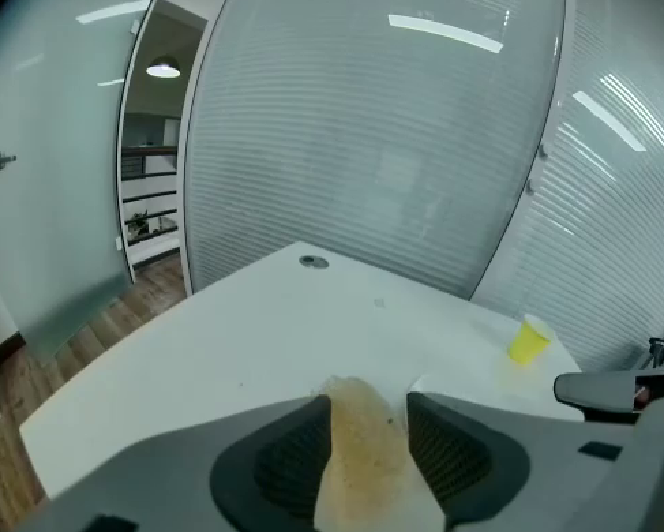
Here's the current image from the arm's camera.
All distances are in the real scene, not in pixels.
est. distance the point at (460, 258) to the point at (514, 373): 0.327 m.
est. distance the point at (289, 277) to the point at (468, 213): 0.451 m.
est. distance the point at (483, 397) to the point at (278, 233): 0.651 m.
